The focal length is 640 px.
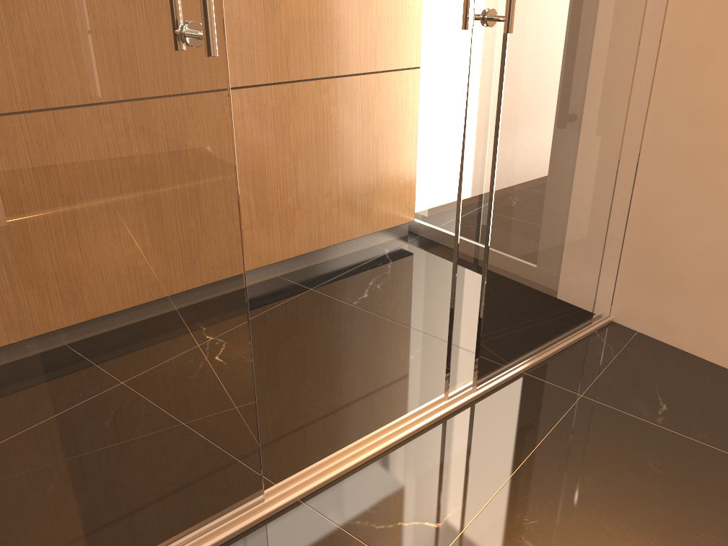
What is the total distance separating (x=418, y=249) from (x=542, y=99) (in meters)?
1.61

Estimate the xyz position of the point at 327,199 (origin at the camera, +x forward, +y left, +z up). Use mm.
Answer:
(3156, 178, 363)

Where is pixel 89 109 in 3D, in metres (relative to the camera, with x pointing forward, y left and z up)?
(1.16, 0.50, 0.30)

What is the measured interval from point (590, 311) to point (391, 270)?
1019mm

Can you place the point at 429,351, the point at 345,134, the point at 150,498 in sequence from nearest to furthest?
1. the point at 150,498
2. the point at 429,351
3. the point at 345,134

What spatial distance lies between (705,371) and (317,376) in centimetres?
147

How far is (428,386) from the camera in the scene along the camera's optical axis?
232cm

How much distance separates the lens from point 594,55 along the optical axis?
2.06m

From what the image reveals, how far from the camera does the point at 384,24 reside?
303 cm

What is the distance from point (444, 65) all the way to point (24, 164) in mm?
2467

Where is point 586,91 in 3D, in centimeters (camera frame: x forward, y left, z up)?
(210, -73, 59)

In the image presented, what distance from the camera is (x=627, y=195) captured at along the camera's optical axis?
2509mm

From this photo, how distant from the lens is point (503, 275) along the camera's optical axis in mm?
2138

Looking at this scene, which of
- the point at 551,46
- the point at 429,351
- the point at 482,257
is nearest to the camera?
the point at 551,46

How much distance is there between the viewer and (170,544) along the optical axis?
162cm

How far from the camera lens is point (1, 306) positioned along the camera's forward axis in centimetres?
117

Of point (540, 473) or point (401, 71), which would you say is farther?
point (401, 71)

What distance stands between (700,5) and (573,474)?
1616 millimetres

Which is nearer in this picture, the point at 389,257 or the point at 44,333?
the point at 44,333

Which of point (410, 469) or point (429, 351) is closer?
point (410, 469)

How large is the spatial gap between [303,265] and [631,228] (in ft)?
5.10

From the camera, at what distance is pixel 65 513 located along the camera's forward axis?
4.58 ft

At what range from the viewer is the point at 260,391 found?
2298 millimetres
